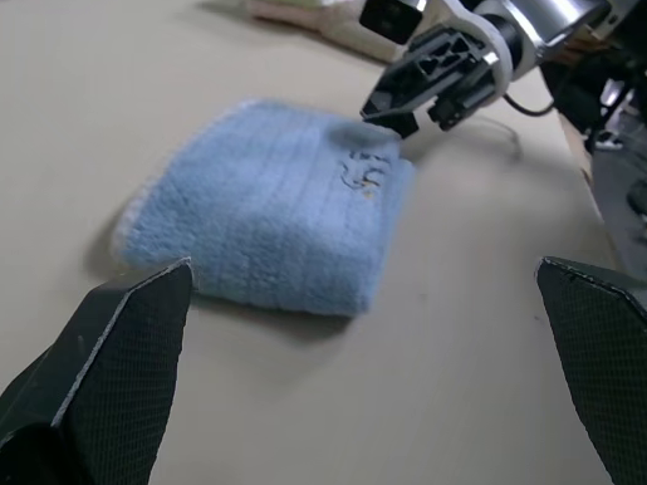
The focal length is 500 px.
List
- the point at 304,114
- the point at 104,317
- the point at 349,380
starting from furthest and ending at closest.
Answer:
the point at 304,114 > the point at 349,380 > the point at 104,317

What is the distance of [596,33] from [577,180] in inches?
4.39

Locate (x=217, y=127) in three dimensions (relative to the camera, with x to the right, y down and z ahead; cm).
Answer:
(-6.1, -6.6, 28.2)

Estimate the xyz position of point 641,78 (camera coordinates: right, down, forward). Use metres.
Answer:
(0.238, -0.123, 0.365)

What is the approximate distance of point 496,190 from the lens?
34.9 centimetres

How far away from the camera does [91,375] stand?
0.201 feet

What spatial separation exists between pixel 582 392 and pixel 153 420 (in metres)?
0.072

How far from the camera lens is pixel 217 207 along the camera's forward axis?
21.9 centimetres

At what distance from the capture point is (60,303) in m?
0.197

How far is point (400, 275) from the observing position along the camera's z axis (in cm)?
25.1

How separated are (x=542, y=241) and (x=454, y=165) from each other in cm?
9.4

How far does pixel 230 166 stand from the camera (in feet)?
0.807

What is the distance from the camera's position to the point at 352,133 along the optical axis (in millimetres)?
301

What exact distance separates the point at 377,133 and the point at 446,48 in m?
0.082

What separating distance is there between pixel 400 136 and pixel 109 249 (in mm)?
217

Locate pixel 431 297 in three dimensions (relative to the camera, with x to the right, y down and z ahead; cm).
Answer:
(5.2, 2.7, 24.2)

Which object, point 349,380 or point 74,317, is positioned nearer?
point 74,317

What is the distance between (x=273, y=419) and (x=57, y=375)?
0.121 meters

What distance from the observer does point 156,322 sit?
0.268 feet

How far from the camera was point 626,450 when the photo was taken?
0.073 m

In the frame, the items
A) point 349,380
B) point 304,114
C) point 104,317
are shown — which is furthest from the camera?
point 304,114

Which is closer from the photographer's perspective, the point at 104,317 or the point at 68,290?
the point at 104,317

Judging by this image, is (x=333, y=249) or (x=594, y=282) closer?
(x=594, y=282)
